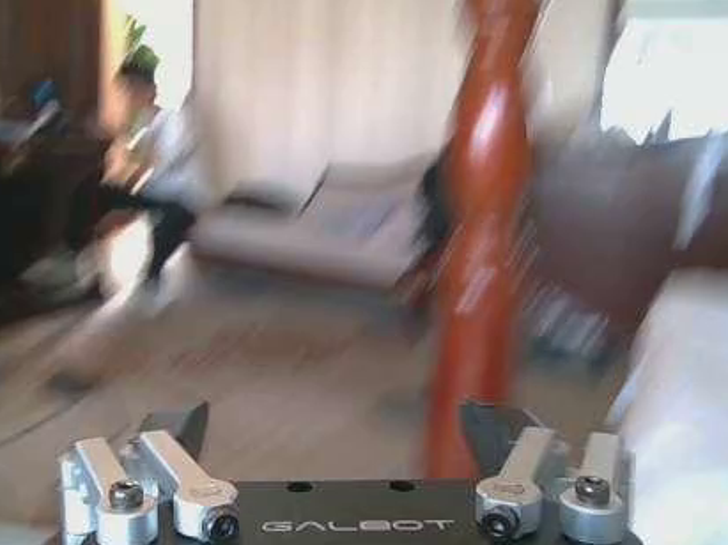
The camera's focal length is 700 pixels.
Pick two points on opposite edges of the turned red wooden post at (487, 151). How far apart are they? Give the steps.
Actual span ≈ 6.9 cm
Opposite edges: (453, 149), (530, 154)
Span in pixels = √((530 - 453)² + (154 - 149)²) = 77 px
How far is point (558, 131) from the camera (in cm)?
308.0
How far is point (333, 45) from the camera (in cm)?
395.4
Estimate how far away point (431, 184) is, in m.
3.039
